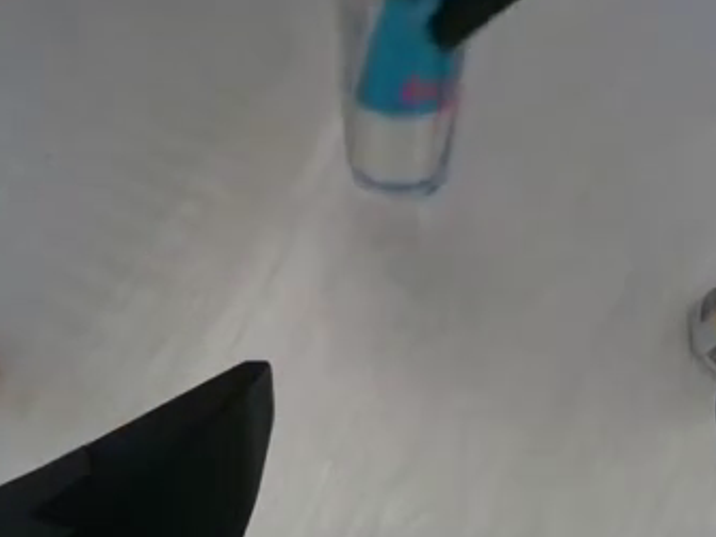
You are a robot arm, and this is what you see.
(1) In terms of distance from the camera, by what margin does pixel (576,160) exceed pixel (194,450) (meters)? A rough figure will do.
Solution: 0.33 meters
(2) In terms of distance from the camera, by what margin does the blue-and-white can @ (393,75) exceed pixel (109,461) (meters)? A rough figure will do.
Solution: 0.17 meters
(3) In terms of distance from the camera, by what margin does pixel (659,148) exceed pixel (350,429) (meters)? A rough figure will do.
Solution: 0.09 meters
